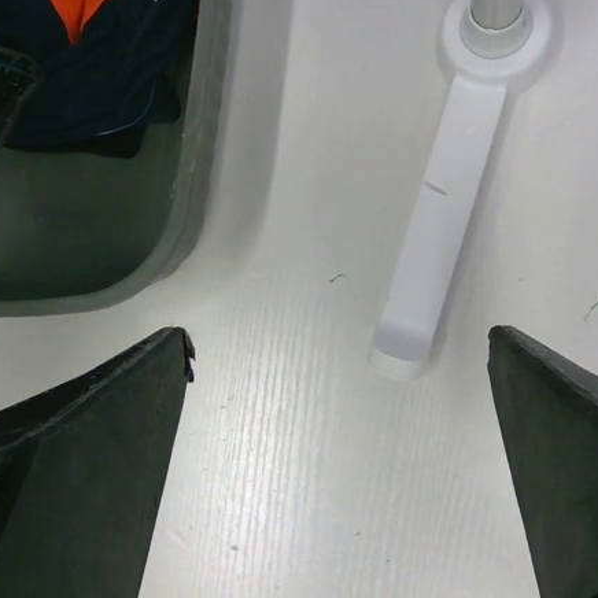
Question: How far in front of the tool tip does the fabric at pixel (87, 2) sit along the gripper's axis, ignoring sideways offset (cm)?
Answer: 24.5 cm in the pointing direction.

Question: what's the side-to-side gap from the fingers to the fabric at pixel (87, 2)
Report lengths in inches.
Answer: Roughly 5.5 in left.

